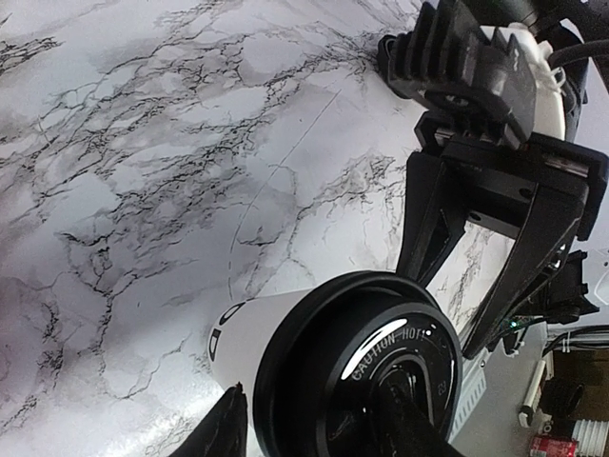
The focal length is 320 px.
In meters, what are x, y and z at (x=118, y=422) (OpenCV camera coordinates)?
(-0.112, 0.109, 0.142)

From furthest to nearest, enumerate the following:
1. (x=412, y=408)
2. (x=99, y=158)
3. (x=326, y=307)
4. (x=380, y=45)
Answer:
1. (x=380, y=45)
2. (x=99, y=158)
3. (x=326, y=307)
4. (x=412, y=408)

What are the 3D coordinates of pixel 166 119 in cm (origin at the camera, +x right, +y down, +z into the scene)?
(-9.5, -7.5, 18.7)

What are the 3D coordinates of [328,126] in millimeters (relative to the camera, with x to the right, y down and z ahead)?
(16, -93, 265)

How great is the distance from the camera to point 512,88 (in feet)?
0.208

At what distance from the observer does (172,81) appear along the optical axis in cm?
19.2

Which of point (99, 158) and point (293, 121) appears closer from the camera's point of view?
point (99, 158)

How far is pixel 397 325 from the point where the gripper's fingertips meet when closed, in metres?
0.036

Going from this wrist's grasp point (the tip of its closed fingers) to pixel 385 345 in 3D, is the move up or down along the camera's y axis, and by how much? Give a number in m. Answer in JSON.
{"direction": "up", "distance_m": 0.020}

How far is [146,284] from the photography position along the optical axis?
16.8 centimetres

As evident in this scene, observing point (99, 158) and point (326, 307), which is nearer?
point (326, 307)

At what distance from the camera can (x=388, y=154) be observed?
305 millimetres

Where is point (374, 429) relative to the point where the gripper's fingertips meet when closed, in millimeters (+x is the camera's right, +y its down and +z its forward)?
(19, 6, -8)

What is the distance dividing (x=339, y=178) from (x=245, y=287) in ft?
0.393

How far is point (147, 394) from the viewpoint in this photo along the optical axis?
0.156m

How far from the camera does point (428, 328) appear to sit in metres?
0.104

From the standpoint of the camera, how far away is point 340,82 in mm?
283

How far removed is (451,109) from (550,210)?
0.057 m

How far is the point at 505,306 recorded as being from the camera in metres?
0.111

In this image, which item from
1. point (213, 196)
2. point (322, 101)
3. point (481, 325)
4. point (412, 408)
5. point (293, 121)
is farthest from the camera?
point (322, 101)

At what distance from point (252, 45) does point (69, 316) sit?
23.9cm

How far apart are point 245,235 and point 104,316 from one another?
10.3cm

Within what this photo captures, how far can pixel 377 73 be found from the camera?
321 millimetres

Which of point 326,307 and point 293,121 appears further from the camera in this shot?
point 293,121

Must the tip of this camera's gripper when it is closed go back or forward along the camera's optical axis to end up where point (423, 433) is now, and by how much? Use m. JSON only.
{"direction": "back", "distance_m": 0.030}
